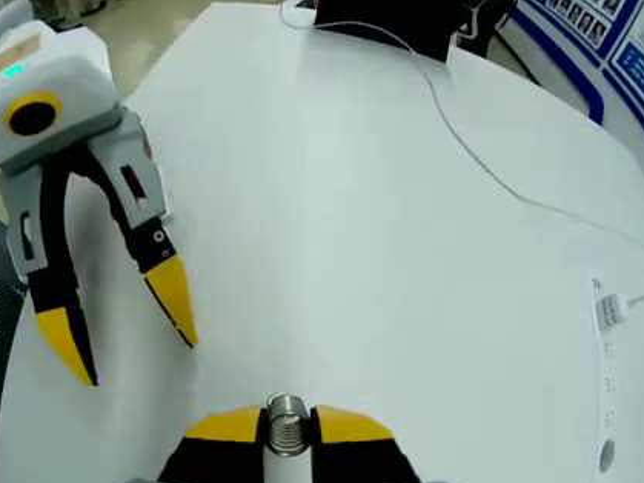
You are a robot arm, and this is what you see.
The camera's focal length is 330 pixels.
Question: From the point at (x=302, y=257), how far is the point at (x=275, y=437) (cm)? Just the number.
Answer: 15.5

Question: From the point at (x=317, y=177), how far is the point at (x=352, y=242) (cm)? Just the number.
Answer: 6.8

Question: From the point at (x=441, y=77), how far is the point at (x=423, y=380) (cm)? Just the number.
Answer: 42.7

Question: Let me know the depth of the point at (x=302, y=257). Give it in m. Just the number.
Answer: 0.241

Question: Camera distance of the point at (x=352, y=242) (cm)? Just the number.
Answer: 25.6

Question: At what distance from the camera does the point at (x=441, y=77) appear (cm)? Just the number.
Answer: 43.0

